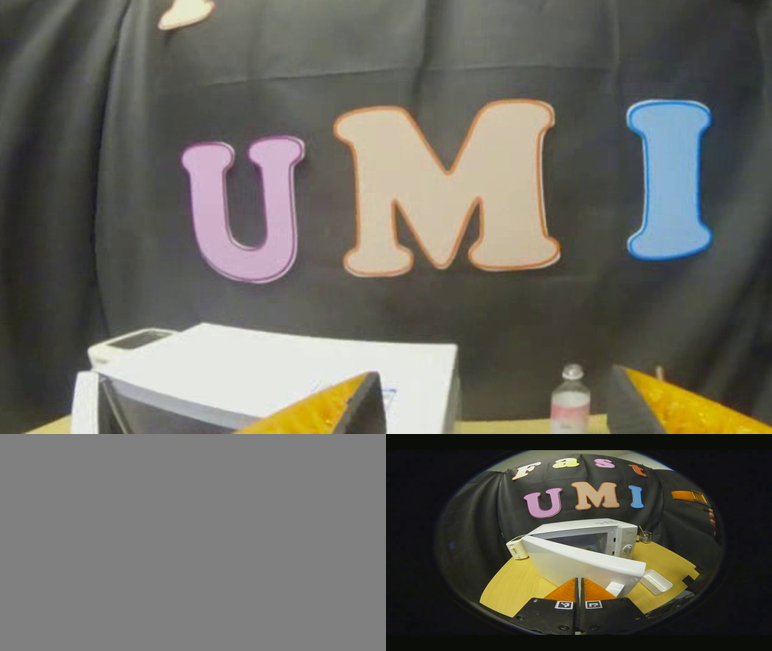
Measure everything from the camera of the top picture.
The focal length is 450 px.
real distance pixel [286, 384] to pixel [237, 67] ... 690 millimeters
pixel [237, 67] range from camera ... 831 millimeters
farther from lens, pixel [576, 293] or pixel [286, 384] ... pixel [576, 293]
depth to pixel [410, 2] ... 727 millimeters
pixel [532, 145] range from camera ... 676 millimeters
